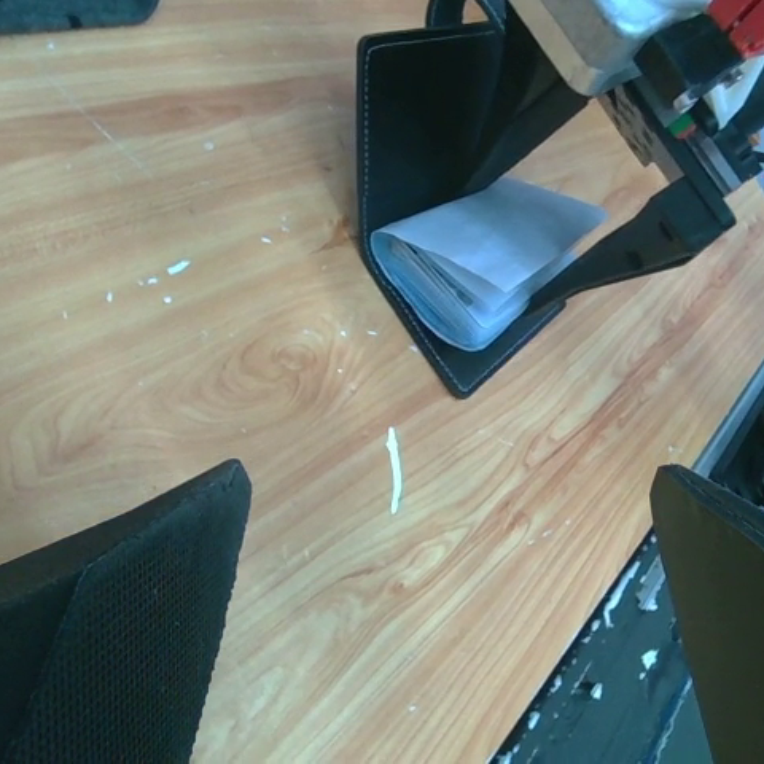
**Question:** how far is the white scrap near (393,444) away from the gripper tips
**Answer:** 12.4 cm.

